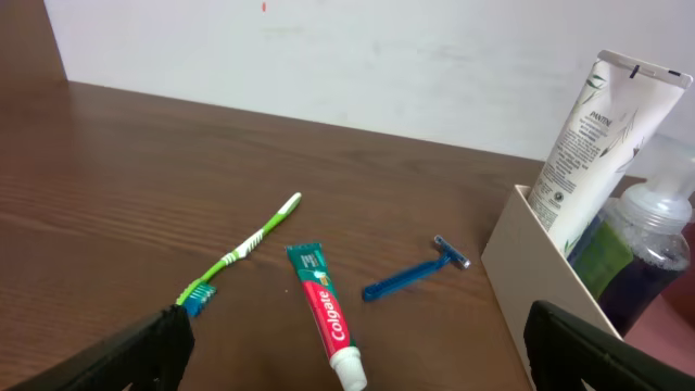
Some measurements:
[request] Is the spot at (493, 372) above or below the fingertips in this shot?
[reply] Below
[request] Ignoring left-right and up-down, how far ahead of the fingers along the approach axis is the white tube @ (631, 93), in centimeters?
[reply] About 17.2cm
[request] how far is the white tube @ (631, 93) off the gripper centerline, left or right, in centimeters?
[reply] Right 19.0cm
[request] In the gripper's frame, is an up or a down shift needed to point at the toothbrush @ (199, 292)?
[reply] Down
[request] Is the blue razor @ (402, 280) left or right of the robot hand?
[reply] Right
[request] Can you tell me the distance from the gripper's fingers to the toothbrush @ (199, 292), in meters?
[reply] About 0.221m
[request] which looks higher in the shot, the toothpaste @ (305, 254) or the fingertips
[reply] The toothpaste @ (305, 254)
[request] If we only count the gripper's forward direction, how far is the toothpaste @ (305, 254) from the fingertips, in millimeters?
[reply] About 196mm
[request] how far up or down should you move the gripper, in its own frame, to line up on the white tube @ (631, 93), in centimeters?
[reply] Up 3.1cm
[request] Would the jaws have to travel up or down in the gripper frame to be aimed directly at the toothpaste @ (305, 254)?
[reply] Down
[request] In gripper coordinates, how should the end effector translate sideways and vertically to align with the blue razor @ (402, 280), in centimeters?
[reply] Right 4.7cm and down 13.9cm
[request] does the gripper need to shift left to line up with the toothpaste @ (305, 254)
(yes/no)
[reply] Yes
